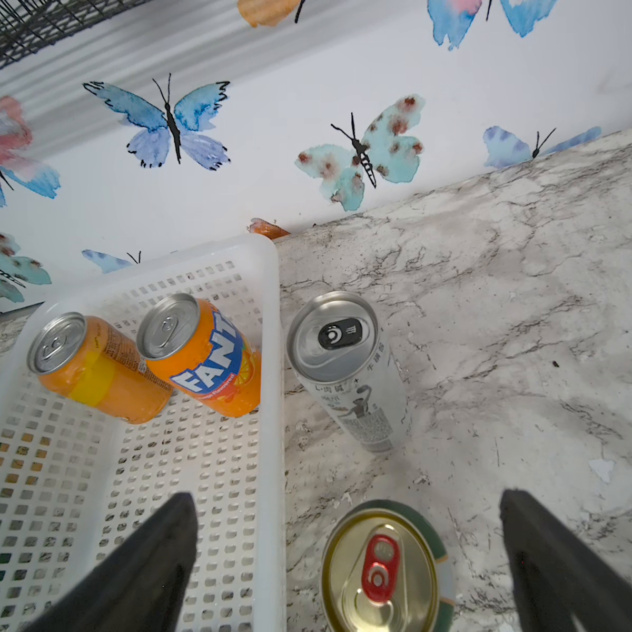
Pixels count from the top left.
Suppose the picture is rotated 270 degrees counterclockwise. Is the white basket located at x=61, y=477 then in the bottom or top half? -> Top.
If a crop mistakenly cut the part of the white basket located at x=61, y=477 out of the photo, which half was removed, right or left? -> Left.
